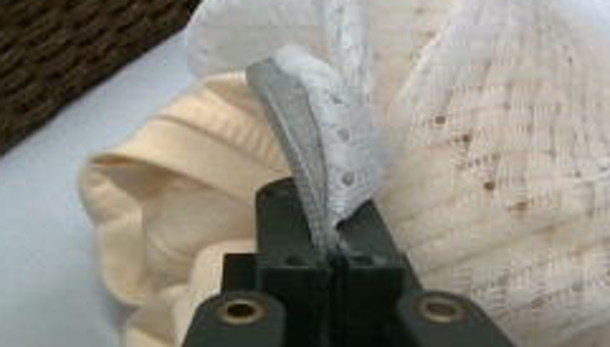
(1) What depth does the camera see the point at x=297, y=82 at (inches)?
Solution: Somewhere near 4.3 inches.
(2) Estimate how far the point at x=434, y=252 lies from the point at x=208, y=67 in the physical scene. Measure in inches.
Solution: Around 4.1 inches.
(3) Using depth, how far is the point at x=297, y=82 from the point at x=456, y=330 (inches)?
Solution: Close to 2.3 inches.
(4) Who's closer to the camera, the point at x=434, y=219 or the point at x=36, y=181?
Solution: the point at x=434, y=219
(5) How far back from the lens is the point at x=115, y=221 (inches)?
Solution: It's roughly 8.1 inches from the lens.
(6) Which is closer to where the photo was taken from, the point at x=434, y=252 or the point at x=456, y=330?
Solution: The point at x=456, y=330, I think.
(7) Give the depth of the point at x=208, y=67 relative to the camera. Measure in inches.
Solution: Depth: 7.3 inches.
